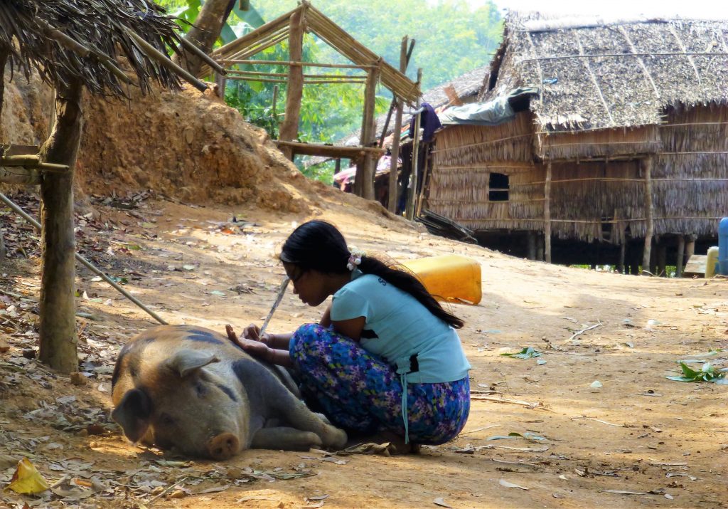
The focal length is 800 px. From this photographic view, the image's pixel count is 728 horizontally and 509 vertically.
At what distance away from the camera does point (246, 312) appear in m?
7.77

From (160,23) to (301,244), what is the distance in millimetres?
1617

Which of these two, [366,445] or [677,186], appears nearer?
[366,445]

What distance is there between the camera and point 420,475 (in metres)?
3.61

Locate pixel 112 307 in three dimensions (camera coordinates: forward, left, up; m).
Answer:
(6.74, 2.13, -0.45)

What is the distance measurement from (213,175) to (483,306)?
19.1ft

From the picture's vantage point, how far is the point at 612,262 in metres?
23.9

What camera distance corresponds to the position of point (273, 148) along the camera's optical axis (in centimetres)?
1495

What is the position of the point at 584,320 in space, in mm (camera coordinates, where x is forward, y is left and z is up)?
(9570, -2646, -795)

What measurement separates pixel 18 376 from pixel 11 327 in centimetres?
105

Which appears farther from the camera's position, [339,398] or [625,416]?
[625,416]

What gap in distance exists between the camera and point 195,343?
13.3 ft

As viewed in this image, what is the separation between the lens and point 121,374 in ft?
13.0

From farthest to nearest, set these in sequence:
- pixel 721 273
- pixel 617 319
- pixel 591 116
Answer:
pixel 591 116 → pixel 721 273 → pixel 617 319

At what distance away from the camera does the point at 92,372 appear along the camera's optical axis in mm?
4848

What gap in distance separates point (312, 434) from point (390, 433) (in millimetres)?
447

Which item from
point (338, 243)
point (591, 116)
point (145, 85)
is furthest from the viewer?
point (591, 116)

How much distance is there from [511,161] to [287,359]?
18958 millimetres

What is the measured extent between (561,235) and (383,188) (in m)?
7.32

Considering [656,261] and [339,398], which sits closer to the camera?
[339,398]

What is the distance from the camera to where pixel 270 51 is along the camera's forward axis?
3106 centimetres

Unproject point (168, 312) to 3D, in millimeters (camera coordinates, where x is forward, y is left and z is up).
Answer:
(7051, 1729, -517)

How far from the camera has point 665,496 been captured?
361 centimetres
